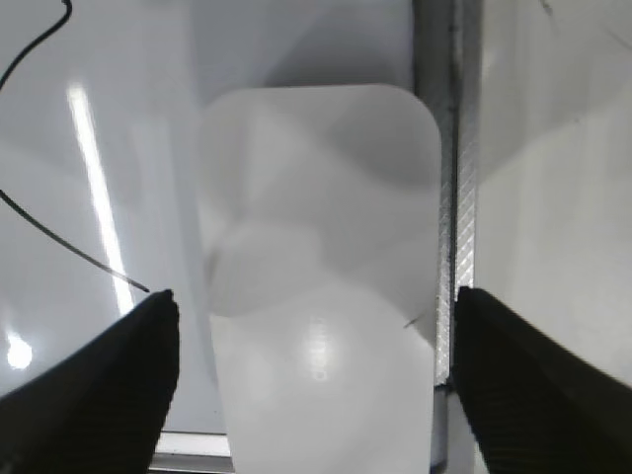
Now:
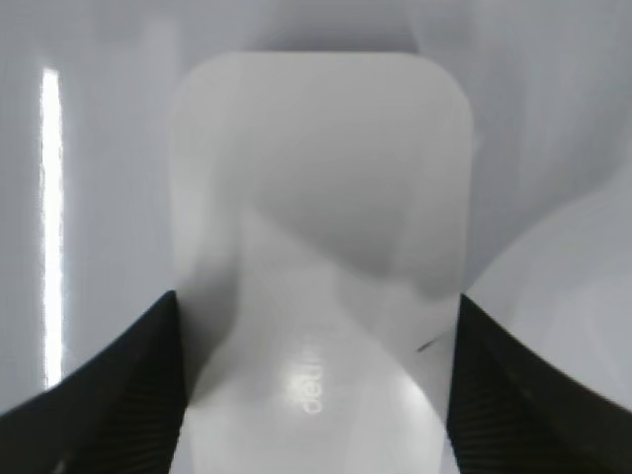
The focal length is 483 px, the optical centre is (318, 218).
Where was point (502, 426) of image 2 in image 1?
on the gripper
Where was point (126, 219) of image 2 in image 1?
out of view
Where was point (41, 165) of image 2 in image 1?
out of view
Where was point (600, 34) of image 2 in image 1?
out of view
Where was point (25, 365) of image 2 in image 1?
out of view
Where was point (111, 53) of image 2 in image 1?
out of view
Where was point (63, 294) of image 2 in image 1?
out of view
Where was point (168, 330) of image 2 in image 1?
on the gripper
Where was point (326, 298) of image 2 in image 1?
out of view
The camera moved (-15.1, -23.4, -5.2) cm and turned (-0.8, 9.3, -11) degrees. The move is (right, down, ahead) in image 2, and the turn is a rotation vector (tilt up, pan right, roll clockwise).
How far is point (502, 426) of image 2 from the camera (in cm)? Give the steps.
In image 1: it moves with the camera, so can't triangulate
Estimated depth ≈ 8.3 cm
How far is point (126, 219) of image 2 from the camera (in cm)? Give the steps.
In image 1: out of view, so can't triangulate
Estimated depth ≈ 12.7 cm
